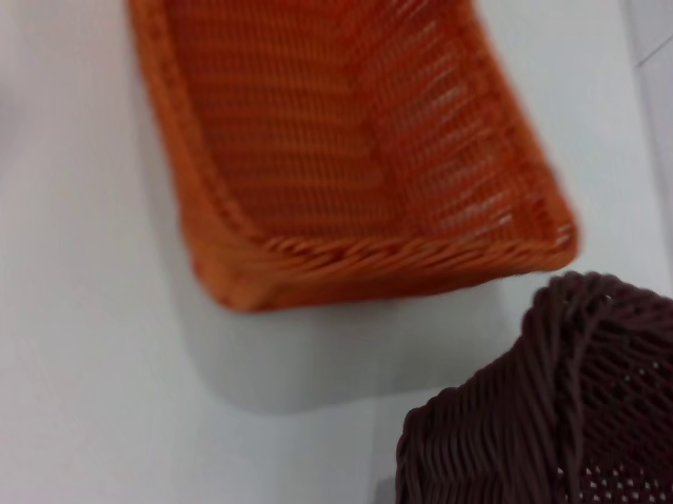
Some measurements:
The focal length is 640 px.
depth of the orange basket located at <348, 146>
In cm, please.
39.8 centimetres
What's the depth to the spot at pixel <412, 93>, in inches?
16.1 inches
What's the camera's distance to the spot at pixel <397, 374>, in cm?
34.3 centimetres
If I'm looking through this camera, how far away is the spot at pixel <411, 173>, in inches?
15.7 inches
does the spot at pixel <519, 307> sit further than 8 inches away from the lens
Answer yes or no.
Yes
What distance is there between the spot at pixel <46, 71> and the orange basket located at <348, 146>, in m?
0.171 metres
